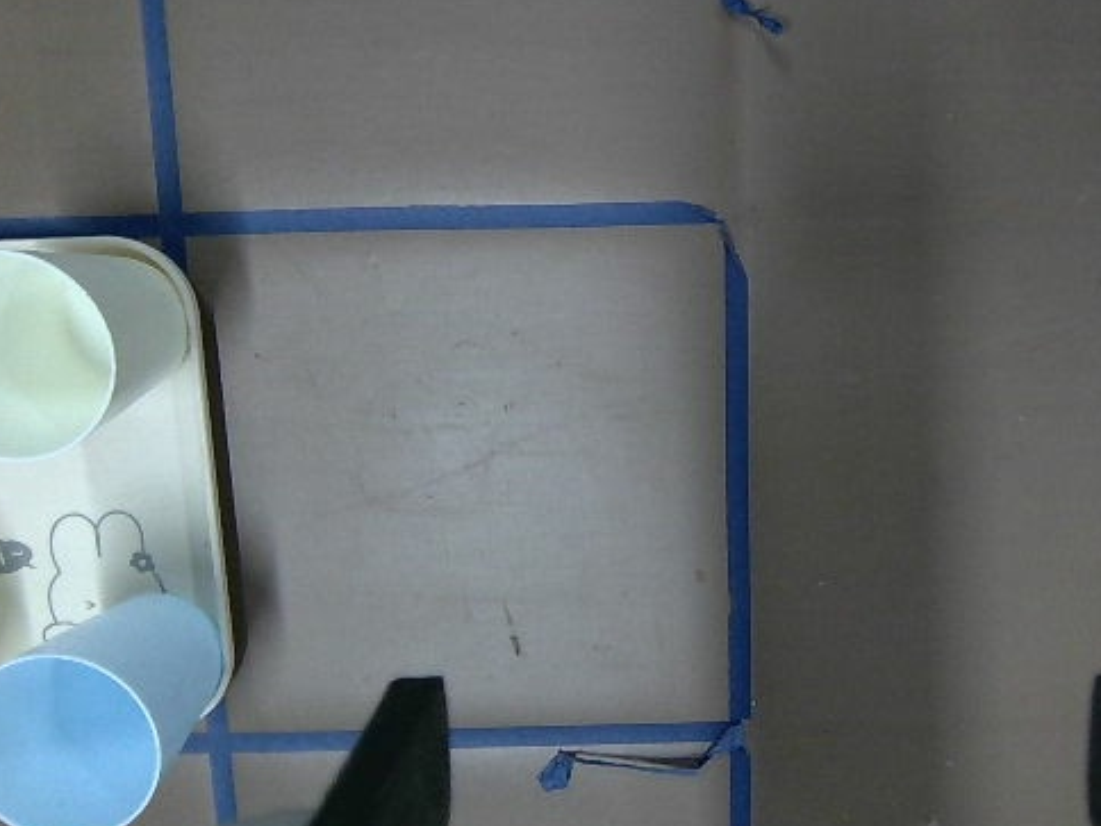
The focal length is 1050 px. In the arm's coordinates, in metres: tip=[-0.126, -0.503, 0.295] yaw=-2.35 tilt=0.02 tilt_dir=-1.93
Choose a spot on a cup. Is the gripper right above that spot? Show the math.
Cup: at (83, 722)
Spot straight below the gripper: (718, 376)
Error right in the image ≈ -0.277 m
Error up in the image ≈ -0.139 m
Image right, in the arm's axes = (cos(yaw), sin(yaw)) = (cos(-2.35), sin(-2.35)) = (-0.703, -0.711)
Image up, in the arm's axes = (-sin(yaw), cos(yaw)) = (0.711, -0.703)
Move = error right × image right + error up × image up = -0.277 × (-0.703, -0.711) + (-0.139) × (0.711, -0.703) = (0.096, 0.295) m
Target = tip + move = (-0.126, -0.503) + (0.096, 0.295) = (-0.030, -0.208) m
Length of the move = √(0.096² + 0.295²) = 0.310 m
Lined up (within 0.02 m)? 0.310 ≥ 0.02, so no
